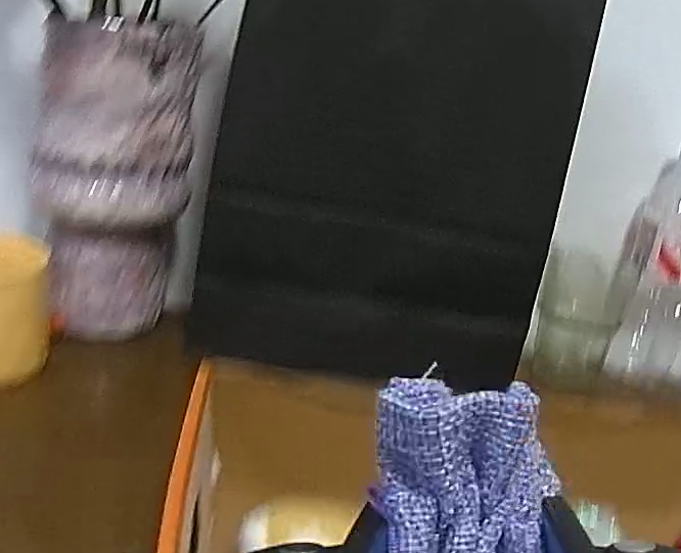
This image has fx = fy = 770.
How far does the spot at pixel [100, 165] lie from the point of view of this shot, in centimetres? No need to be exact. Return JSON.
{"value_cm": 53}
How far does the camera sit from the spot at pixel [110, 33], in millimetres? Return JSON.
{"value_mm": 500}
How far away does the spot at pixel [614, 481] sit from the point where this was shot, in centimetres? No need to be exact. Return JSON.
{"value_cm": 44}
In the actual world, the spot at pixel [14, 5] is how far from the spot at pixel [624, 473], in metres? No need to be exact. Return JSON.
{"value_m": 0.62}
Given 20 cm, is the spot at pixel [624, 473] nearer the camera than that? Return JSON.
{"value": false}
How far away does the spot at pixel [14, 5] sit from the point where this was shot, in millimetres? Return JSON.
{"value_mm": 615}
